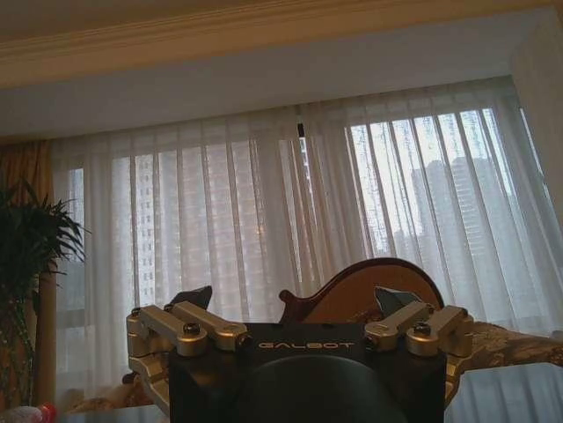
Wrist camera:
For this image, determine the depth of the point at column 83, row 263. Reply in plain English. 2.48 metres or so.
Which is the closer of the two, the point at column 99, row 55 or the point at column 36, row 350? Reply in plain English. The point at column 99, row 55 is closer to the camera.
Could you estimate how far the point at column 523, row 255 is from the camera? Reply in plain English. Maybe 2.27 metres.
Guess how far the point at column 495, row 252 is from the lens. Reply in plain English. It's about 2.27 metres away.
Compute the depth of the point at column 412, row 172 in camera coordinates. Reply in plain English. Its depth is about 2.45 metres.
Estimate depth: the point at column 80, row 293. Reply in plain English. Around 2.44 metres.
The point at column 523, row 255 is how far from the point at column 495, row 252? Reply in plain English. Roughly 0.19 metres in a straight line.
Length of the straight line joining the point at column 80, row 293 and the point at column 412, row 172? Reply in plain English. It's about 2.52 metres.
